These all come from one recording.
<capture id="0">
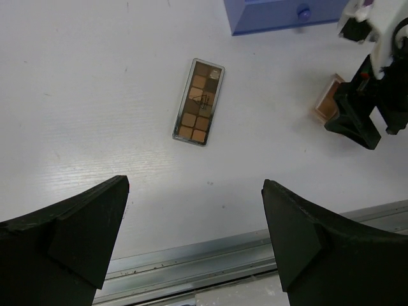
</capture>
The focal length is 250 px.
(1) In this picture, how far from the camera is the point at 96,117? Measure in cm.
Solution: about 36.1 cm
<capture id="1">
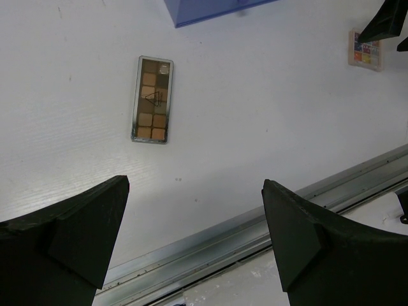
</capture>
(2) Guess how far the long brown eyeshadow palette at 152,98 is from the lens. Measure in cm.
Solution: about 37.2 cm
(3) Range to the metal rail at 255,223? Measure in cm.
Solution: about 39.0 cm
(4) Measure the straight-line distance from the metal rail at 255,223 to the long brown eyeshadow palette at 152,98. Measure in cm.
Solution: about 24.7 cm
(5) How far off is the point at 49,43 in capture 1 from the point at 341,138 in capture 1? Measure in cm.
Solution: about 49.0 cm
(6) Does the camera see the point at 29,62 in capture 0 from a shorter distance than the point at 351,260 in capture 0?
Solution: no
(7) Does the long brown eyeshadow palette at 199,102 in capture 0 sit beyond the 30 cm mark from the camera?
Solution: yes
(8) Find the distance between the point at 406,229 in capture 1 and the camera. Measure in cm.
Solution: about 43.5 cm
